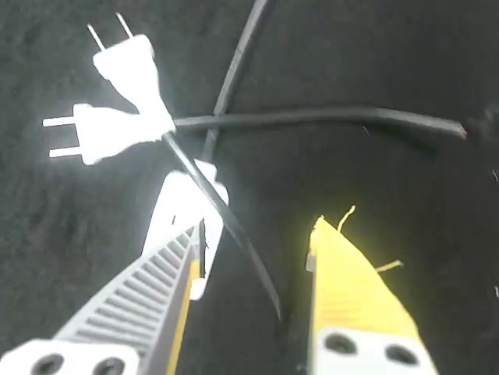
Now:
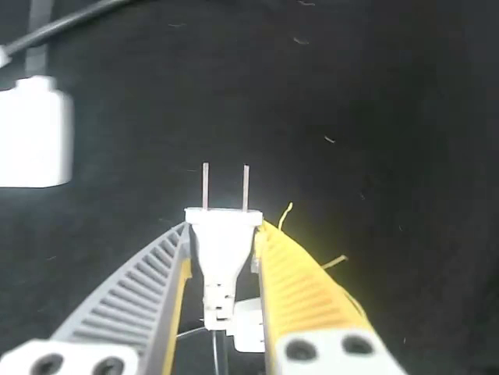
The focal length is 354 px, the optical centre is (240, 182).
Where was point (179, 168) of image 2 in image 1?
hidden
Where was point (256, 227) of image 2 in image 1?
moved
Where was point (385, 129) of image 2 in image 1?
out of view
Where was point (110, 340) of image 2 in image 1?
on the gripper
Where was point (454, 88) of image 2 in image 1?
out of view
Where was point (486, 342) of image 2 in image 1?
out of view
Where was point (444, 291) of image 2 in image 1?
out of view
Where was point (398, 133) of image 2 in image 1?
out of view
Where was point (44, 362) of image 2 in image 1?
on the gripper
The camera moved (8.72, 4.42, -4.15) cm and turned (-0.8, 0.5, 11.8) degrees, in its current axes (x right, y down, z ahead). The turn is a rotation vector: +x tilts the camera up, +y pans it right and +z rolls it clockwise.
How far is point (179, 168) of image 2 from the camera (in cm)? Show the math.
Match in image 1: hidden, so can't triangulate
Estimated depth ≈ 21.9 cm
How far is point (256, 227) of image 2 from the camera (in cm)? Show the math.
Match in image 1: it moved, so can't triangulate
Estimated depth ≈ 13.2 cm
